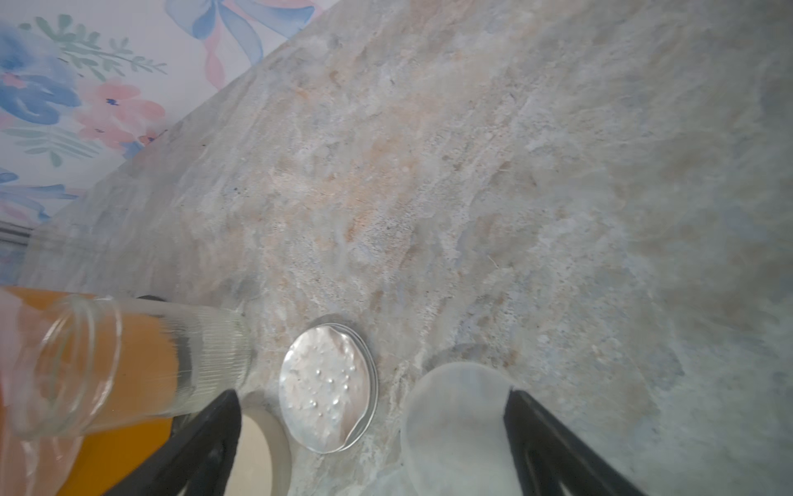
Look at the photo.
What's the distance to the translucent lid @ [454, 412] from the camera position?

17.8 cm

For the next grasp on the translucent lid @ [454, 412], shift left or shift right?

Right

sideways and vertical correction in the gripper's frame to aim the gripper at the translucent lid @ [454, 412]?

Right: 4.7 cm and down: 8.0 cm

